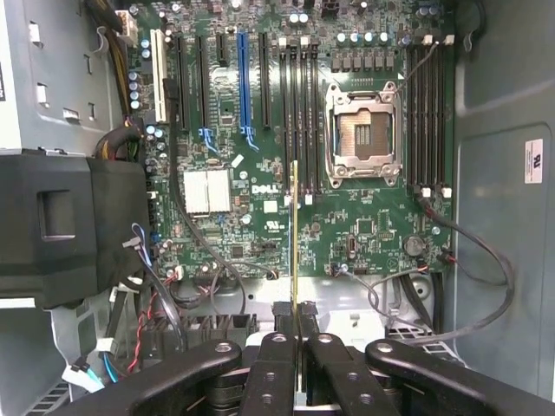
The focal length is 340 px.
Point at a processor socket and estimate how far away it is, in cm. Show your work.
Position in the image: (362, 146)
Edge pixels: (361, 91), (364, 177)
Apparent size = sqrt((364 - 361)^2 + (177 - 91)^2) = 86 px
True size: about 8.4 cm
Distance = focal length * true size / apparent size = 340 * 8.4 / 86 = 33.2 cm
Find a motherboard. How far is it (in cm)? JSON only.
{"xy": [334, 87], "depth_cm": 33.8}
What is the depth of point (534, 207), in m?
0.241
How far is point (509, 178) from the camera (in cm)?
26.5
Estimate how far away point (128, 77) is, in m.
0.336
